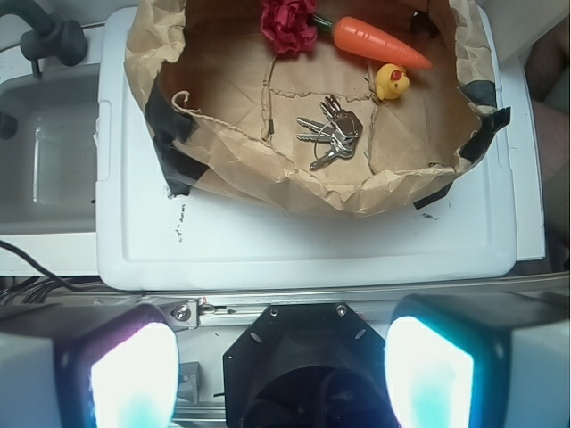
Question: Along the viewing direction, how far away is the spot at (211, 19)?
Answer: 28.4 cm

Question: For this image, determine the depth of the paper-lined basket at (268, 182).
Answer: 16.4 cm

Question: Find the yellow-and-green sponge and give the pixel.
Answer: I don't see the yellow-and-green sponge anywhere in the frame.

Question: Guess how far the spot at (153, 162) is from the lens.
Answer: 28.8 cm

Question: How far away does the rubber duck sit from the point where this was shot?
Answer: 25.9 cm

